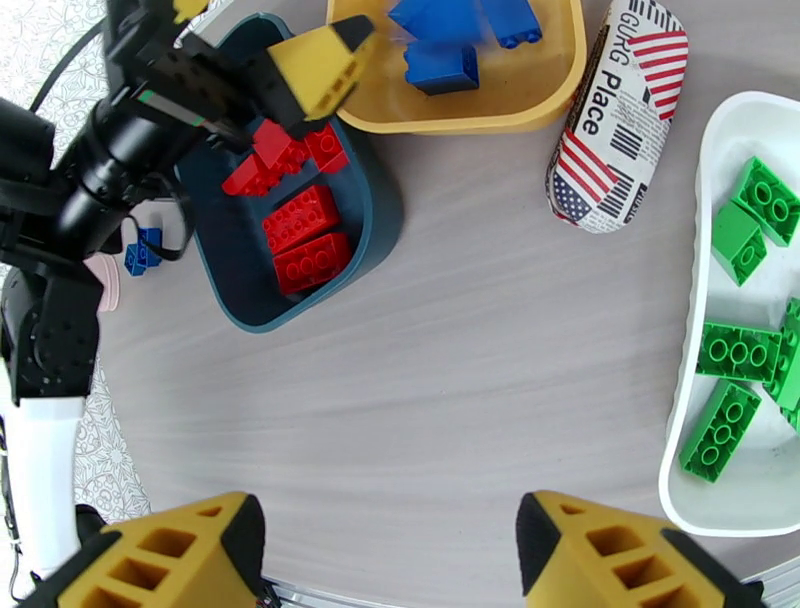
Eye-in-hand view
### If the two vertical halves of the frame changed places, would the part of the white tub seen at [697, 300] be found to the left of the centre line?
Yes

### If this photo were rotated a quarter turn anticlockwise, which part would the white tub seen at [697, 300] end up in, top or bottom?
Top

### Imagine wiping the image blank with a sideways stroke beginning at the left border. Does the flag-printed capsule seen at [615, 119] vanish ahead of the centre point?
No

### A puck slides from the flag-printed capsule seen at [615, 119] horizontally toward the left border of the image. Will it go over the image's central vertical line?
Yes

